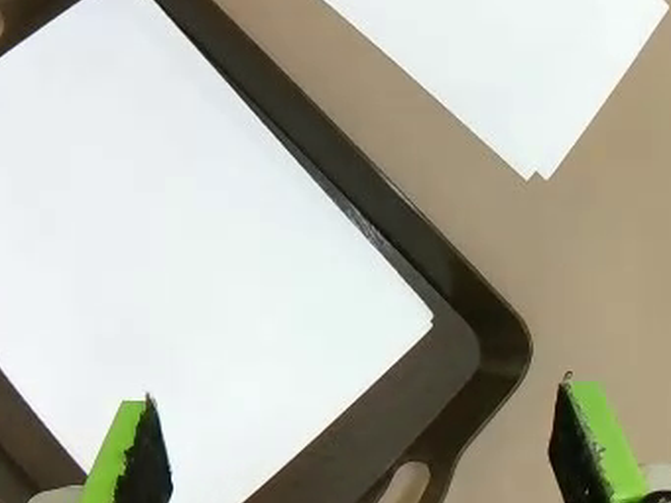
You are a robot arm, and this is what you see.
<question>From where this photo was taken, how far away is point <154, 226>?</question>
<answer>Approximately 0.406 metres.</answer>
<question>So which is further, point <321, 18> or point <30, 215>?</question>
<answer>Point <321, 18>.</answer>
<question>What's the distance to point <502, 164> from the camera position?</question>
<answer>Approximately 0.467 metres.</answer>
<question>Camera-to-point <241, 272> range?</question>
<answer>Approximately 0.412 metres.</answer>
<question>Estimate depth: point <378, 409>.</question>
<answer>Approximately 0.417 metres.</answer>
